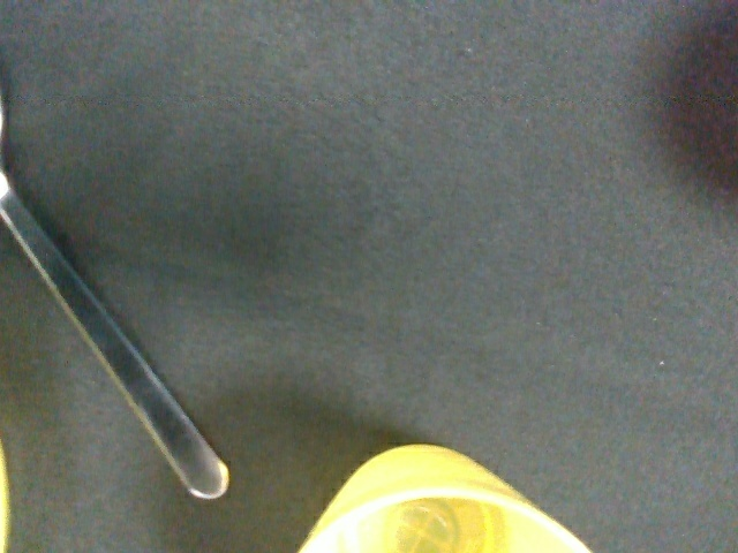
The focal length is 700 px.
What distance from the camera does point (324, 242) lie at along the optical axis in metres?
0.227

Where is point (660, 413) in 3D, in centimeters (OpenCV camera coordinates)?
(9.2, 4.3, 22.4)

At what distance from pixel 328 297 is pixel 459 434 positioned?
61mm

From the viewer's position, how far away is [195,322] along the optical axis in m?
0.227

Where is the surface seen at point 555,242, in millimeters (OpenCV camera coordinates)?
(59, -11, 225)

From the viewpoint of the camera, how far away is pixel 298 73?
0.227 metres

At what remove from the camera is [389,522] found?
8.84 inches

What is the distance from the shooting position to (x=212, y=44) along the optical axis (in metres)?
0.228

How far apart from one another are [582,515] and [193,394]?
0.131 metres

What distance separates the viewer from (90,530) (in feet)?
0.749

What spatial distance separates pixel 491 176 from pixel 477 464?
0.091m

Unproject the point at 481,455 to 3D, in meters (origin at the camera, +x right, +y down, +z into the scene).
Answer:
(0.036, 0.057, 0.226)

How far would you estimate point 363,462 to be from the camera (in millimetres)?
227

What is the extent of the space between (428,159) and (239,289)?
2.93 inches

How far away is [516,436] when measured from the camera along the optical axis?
226 mm

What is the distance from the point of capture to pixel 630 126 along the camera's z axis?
8.85 inches

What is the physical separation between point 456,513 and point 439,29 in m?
0.155

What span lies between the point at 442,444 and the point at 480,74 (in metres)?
0.120
